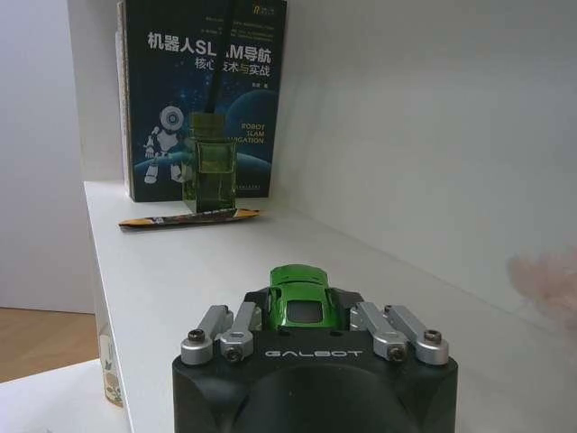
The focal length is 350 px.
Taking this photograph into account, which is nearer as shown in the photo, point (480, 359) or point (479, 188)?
point (480, 359)

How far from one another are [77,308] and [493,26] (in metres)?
1.71

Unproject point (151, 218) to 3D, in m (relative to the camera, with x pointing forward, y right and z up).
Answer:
(0.368, -0.138, 0.001)

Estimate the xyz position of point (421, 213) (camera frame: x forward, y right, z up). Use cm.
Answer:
(29.9, 11.6, 0.5)

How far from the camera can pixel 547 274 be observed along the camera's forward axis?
219 millimetres

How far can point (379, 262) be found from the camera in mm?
316

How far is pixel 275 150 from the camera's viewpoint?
50.4 centimetres

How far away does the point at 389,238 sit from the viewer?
33.3 cm

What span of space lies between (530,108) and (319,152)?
0.23m

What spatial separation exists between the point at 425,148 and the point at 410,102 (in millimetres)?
43

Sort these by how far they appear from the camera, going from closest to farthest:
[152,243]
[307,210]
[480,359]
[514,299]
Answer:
[480,359], [514,299], [152,243], [307,210]

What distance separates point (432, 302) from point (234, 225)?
213mm

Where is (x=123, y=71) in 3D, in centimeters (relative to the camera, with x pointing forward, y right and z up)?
(41.8, -19.1, 17.6)

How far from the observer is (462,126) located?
0.26 m

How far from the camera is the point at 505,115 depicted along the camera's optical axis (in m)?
0.23

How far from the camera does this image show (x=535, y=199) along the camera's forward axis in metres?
0.22

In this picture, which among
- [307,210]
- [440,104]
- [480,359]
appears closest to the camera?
[480,359]

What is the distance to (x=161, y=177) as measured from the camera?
1.506 ft

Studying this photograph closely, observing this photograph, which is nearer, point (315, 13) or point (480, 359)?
point (480, 359)

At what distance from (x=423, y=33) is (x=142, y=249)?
0.958 ft

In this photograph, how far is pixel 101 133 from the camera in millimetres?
552

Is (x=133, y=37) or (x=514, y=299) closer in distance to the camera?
(x=514, y=299)

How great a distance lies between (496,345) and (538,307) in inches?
1.82
